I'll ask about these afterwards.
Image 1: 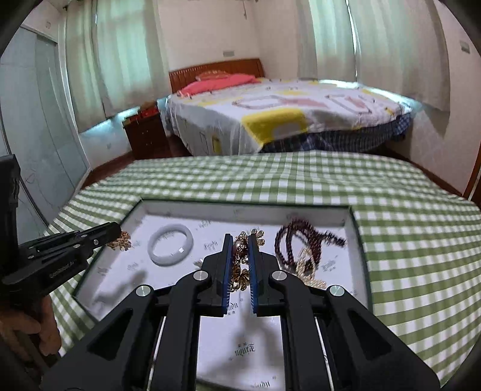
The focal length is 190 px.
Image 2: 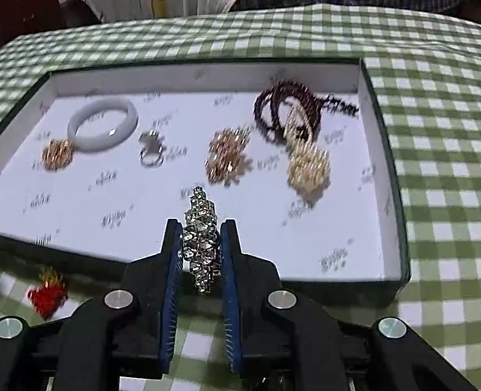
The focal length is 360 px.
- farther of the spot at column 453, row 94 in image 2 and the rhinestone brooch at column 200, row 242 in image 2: the spot at column 453, row 94 in image 2
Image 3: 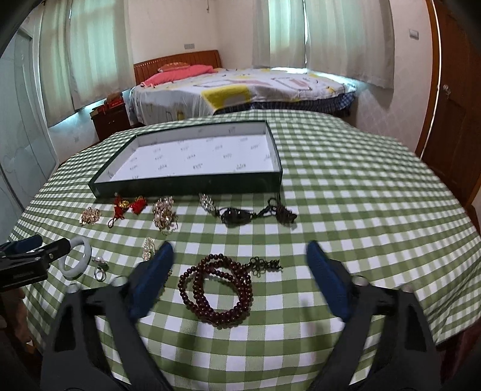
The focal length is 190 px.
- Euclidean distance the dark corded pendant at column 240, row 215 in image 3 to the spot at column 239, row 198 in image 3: 4 cm
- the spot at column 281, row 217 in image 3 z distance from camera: 22 cm
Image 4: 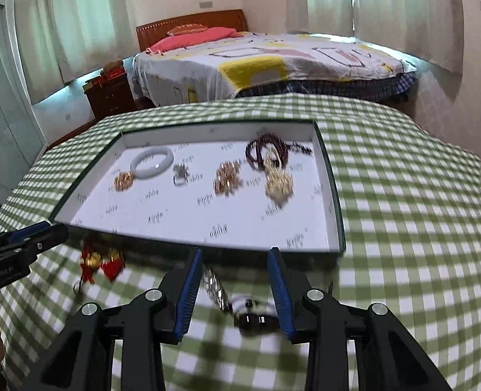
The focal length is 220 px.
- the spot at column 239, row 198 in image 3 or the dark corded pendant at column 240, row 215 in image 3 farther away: the spot at column 239, row 198 in image 3
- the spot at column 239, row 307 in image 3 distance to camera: 13 cm
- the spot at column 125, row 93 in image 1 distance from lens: 172 cm
